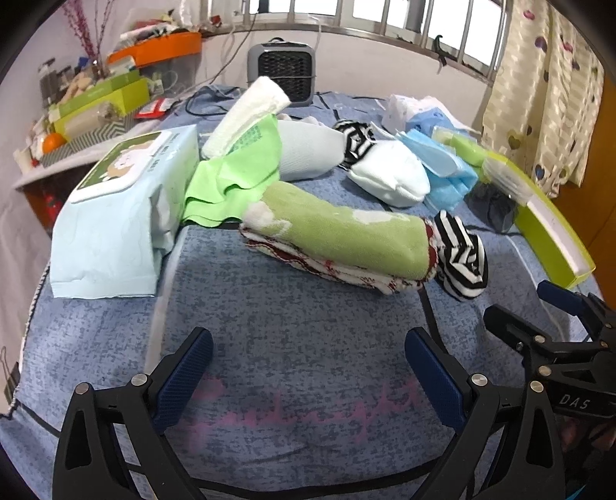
> Which is the far one, the point at (283, 215) or the point at (466, 94)?
The point at (466, 94).
> Looking at this photo, what's the depth of the point at (302, 444)? No need to be exact. Write numbers in words.
Eight centimetres.
> Estimate the distance from the camera to the point at (125, 166). No need to be exact. Write numbers in words.
Eleven centimetres.
